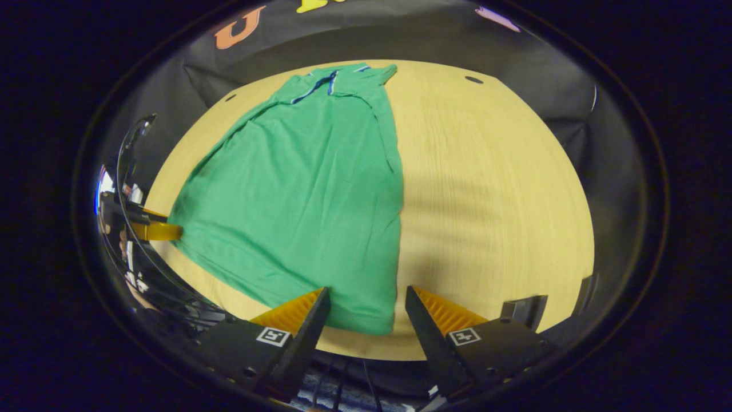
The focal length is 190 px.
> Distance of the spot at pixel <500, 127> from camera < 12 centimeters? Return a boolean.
false
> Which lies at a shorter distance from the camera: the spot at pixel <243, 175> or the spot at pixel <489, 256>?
the spot at pixel <489, 256>
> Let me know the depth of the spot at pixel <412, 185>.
~18.1 centimeters
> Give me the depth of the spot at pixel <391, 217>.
~16.5 centimeters
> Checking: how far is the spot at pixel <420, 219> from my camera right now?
~16.5 centimeters
